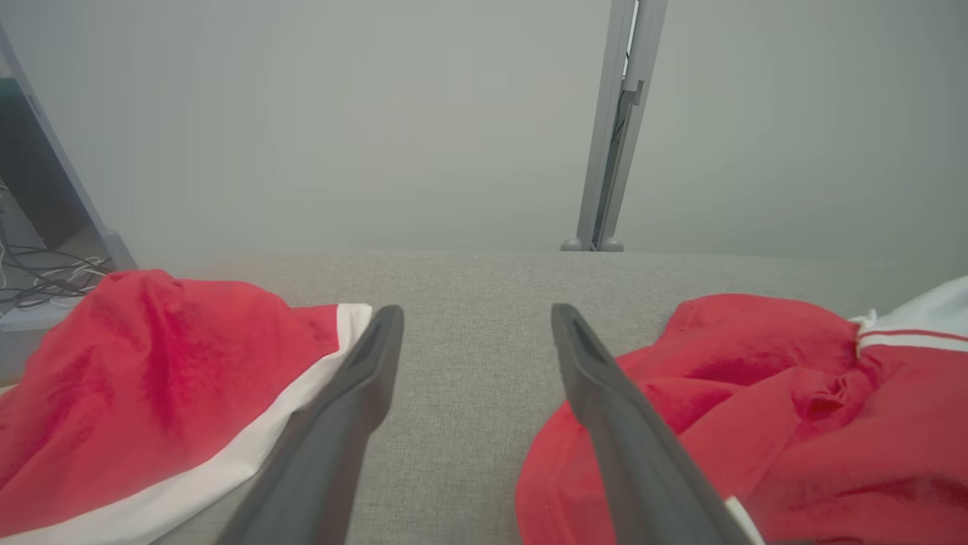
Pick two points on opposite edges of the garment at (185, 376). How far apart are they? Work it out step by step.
Real span: about 13.0 cm
Opposite edges: (185, 280), (185, 519)
Span in the image = 519 - 280 = 239 px
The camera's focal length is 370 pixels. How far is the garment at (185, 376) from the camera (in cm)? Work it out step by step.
Distance from the camera = focal length * real span / span in the image = 370 * 13.0 / 239 = 20.1 cm
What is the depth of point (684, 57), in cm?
52.3
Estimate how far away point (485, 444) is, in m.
0.203
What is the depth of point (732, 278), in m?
0.350
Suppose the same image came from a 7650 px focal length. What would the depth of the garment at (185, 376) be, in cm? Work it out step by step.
Distance from the camera = focal length * real span / span in the image = 7650 * 13.0 / 239 = 416.1 cm
